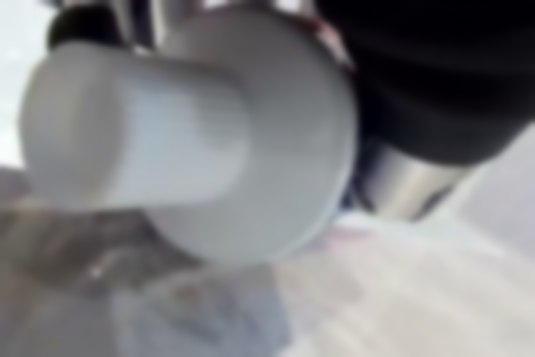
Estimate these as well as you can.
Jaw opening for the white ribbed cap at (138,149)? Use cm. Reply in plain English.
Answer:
Roughly 2.5 cm.
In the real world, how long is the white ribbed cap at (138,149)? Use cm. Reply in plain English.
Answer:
It comes to about 4.7 cm.
